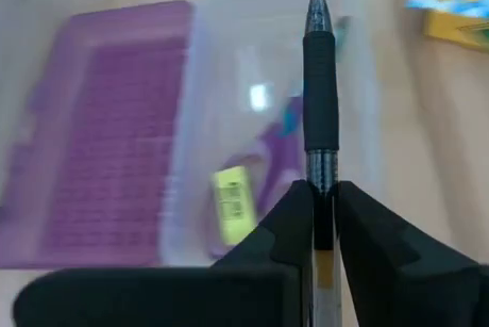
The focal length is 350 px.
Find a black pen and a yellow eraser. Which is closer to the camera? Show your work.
Black pen: pixel (320, 94), depth ≈ 10.7 cm
Yellow eraser: pixel (235, 208), depth ≈ 22.1 cm
Depths: 10.7 < 22.1
Closer to the camera: black pen
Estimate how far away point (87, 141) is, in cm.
28.6
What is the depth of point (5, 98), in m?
0.330
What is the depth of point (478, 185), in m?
0.221
